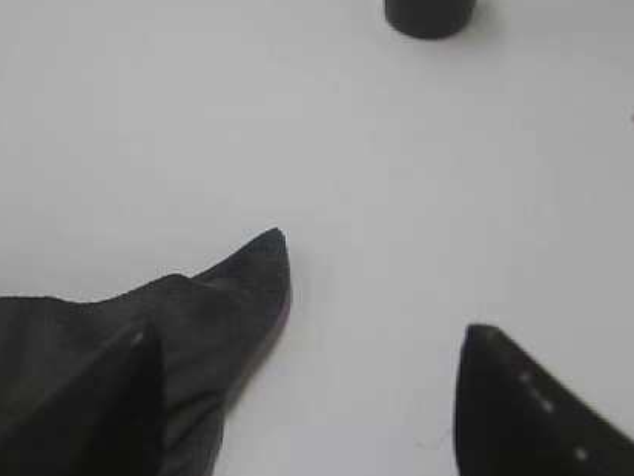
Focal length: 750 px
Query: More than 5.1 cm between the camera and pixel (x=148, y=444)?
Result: Yep
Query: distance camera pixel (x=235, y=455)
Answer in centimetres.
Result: 31.0 cm
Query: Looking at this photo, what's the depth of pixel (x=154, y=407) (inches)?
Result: 4.4 in
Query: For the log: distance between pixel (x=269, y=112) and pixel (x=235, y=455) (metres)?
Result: 0.195 m
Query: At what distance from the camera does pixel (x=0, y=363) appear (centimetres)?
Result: 29.7 cm
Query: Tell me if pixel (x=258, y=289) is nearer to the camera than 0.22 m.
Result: Nope
